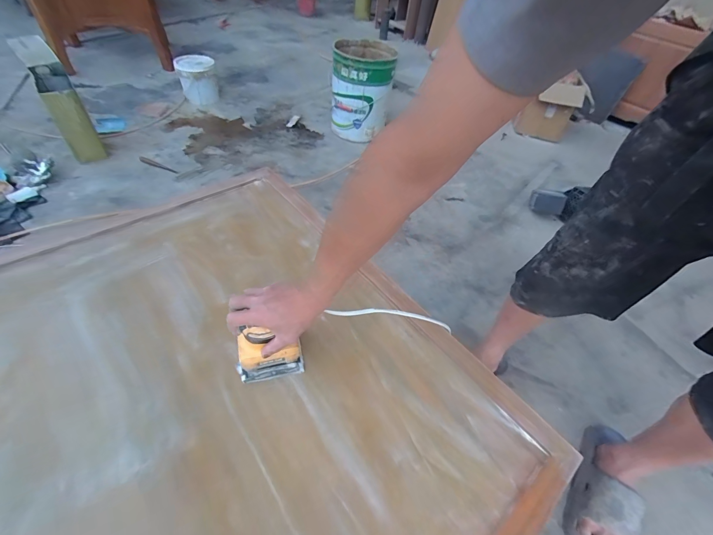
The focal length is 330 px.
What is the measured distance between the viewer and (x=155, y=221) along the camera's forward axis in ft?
2.530

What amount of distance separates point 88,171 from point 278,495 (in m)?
1.331

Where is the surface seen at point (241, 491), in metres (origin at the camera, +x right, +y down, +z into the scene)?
(-0.159, 0.308, 0.447)

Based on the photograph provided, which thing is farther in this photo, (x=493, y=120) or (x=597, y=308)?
(x=597, y=308)

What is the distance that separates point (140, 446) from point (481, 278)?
3.166 feet

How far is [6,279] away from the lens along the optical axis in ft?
2.067

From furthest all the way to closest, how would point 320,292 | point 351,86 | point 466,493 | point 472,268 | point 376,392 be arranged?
point 351,86
point 472,268
point 376,392
point 466,493
point 320,292

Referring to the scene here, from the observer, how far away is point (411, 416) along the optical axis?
542 millimetres

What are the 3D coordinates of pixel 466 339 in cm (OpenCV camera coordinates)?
(30.0, 19.6, 88.7)

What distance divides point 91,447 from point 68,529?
100 mm

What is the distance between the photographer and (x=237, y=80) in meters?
1.833

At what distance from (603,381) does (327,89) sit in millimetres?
1811

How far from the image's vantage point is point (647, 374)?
91.2 centimetres

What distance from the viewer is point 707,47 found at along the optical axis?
374mm

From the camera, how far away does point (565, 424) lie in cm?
77.3

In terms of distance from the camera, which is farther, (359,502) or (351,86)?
(351,86)

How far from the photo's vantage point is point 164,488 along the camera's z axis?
1.432 feet

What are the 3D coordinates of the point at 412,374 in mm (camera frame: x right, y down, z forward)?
(102, 196, 594)

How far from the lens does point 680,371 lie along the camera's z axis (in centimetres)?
90.7

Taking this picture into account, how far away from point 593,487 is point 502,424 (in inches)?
12.68

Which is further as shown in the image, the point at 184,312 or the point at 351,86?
the point at 351,86

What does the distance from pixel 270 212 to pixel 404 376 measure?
518 mm

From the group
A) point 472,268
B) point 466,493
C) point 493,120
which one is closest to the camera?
point 493,120
